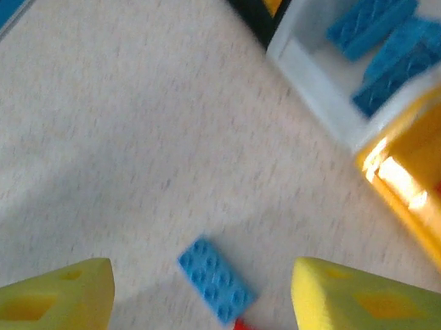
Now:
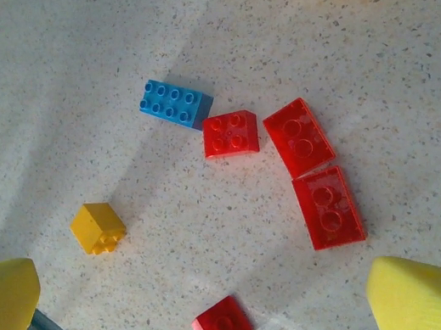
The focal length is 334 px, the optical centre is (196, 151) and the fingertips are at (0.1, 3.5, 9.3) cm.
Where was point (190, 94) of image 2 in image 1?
[240, 290]
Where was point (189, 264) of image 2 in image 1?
out of view
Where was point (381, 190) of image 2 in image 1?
out of view
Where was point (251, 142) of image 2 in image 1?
out of view
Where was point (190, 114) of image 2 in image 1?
[231, 313]
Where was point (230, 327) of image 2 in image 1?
out of view
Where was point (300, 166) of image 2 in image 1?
out of view
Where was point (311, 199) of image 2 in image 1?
out of view
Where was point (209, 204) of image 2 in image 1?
out of view
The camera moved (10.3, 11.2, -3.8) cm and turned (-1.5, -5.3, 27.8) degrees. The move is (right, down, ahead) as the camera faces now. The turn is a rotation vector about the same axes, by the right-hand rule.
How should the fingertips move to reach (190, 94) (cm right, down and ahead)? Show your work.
Same point in image 1: (240, 290)
Lens distortion: small
Without the rotation = (240, 290) rotated by (1.5, 5.3, -27.8) degrees = (329, 239)
Disparity in y = 239 - 94 = 145 px
Pixels from centre = 239 - 151 = 88 px
Depth = (focal length * move down - pixels from centre * move ahead) / disparity = (334 * 11.2 - 88 * (-3.8)) / 145 = (3740.8 - (-334.4)) / 145 = 4075.2 / 145 = 28.1 cm
Right of the camera = (x - centre x) * depth / focal length = (190 - 196) * 28.1 / 334 = -0.5 cm
Down from the camera = (y - centre y) * depth / focal length = (94 - 151) * 28.1 / 334 = -4.8 cm
From the fingertips = (right, down, depth) - fingertips = (-0.5, -4.8, 28.1) - (0.1, 3.5, 9.3) = (-0.6, -8.3, 18.8) cm
If I closed now, would that point be between the fingertips? no
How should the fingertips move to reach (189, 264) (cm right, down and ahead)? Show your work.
Same point in image 1: out of view, so can't triangulate
Depth ~ 28.9 cm
Right of the camera = (x - centre x) * depth / focal length = (189 - 196) * 28.9 / 334 = -0.6 cm
Down from the camera = (y - centre y) * depth / focal length = (264 - 151) * 28.9 / 334 = 9.8 cm
From the fingertips = (right, down, depth) - fingertips = (-0.6, 9.8, 28.9) - (0.1, 3.5, 9.3) = (-0.7, 6.3, 19.6) cm
If I closed now, would that point be between the fingertips? no
